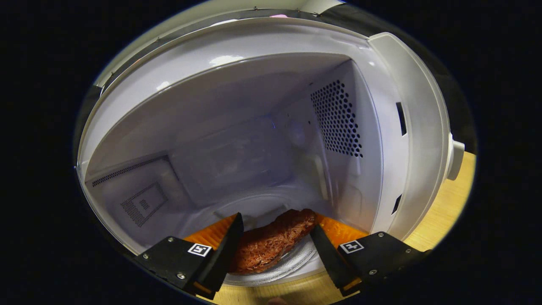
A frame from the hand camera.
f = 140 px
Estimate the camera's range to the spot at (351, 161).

~9.2 centimeters

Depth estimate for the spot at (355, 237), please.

~7.5 centimeters

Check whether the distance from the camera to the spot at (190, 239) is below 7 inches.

yep

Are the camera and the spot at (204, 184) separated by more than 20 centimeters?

yep

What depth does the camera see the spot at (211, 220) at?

~21.7 centimeters

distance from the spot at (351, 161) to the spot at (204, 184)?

~28.0 centimeters

